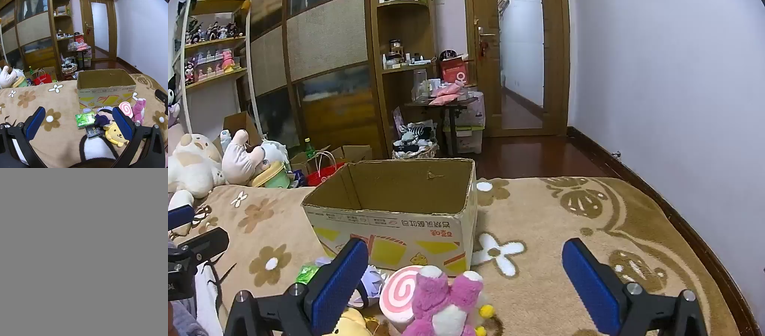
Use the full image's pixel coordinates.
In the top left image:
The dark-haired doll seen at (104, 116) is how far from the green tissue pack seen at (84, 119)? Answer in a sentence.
Going straight from the green tissue pack seen at (84, 119) to the dark-haired doll seen at (104, 116) covers 7.2 cm.
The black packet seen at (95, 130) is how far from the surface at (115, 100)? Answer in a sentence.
Going straight from the surface at (115, 100) to the black packet seen at (95, 130) covers 15.1 cm.
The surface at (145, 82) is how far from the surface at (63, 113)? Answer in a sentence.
Going straight from the surface at (63, 113) to the surface at (145, 82) covers 56.7 cm.
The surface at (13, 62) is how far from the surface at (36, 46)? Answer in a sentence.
Going straight from the surface at (36, 46) to the surface at (13, 62) covers 71.7 cm.
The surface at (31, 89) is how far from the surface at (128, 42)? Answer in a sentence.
Going straight from the surface at (128, 42) to the surface at (31, 89) covers 202.0 cm.
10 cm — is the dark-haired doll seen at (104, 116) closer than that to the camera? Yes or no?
No
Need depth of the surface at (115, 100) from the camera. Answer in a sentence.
The surface at (115, 100) appears at a camera distance of 31.5 cm.
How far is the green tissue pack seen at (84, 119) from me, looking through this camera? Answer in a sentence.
The camera sees the green tissue pack seen at (84, 119) at a depth of 26.7 cm.
